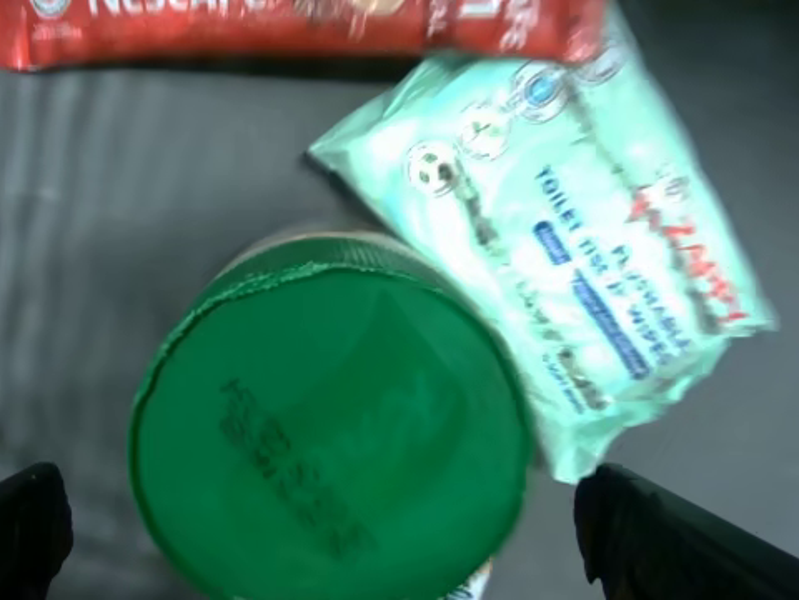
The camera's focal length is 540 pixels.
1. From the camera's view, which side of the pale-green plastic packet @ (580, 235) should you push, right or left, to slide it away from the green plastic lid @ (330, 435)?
Left
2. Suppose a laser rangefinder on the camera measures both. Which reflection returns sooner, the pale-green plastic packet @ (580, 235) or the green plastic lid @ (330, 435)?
The green plastic lid
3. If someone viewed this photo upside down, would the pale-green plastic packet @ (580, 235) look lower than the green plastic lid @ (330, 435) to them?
Yes
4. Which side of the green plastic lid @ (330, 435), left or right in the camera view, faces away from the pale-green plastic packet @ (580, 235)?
Left
